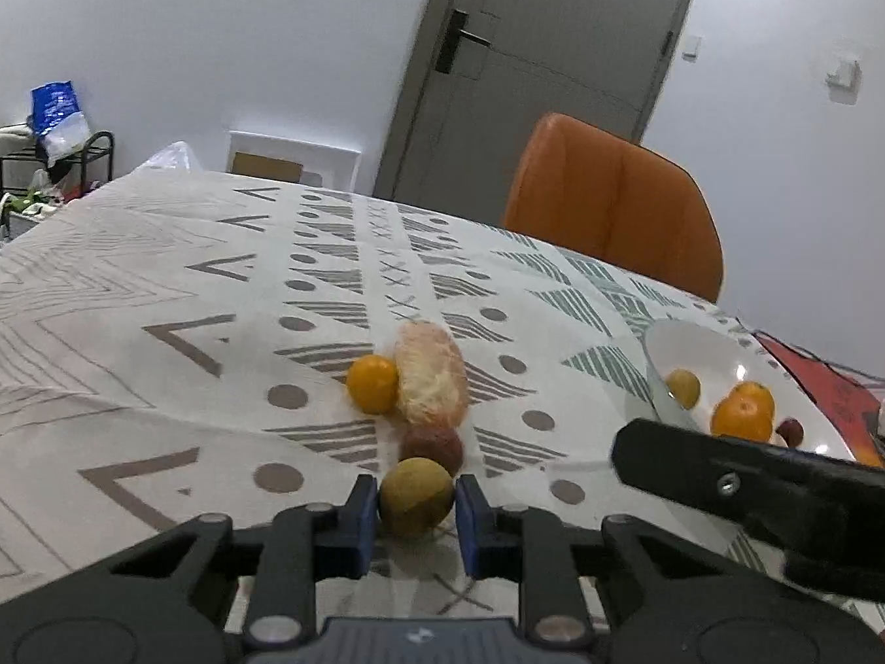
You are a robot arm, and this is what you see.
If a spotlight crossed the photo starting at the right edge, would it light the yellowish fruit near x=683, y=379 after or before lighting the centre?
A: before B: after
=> A
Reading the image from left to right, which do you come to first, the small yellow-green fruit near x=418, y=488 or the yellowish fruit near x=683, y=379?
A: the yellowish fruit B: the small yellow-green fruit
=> B
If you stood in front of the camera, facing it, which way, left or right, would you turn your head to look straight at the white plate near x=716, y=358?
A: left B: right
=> A
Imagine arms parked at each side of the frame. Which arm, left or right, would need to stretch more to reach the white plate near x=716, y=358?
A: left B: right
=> A
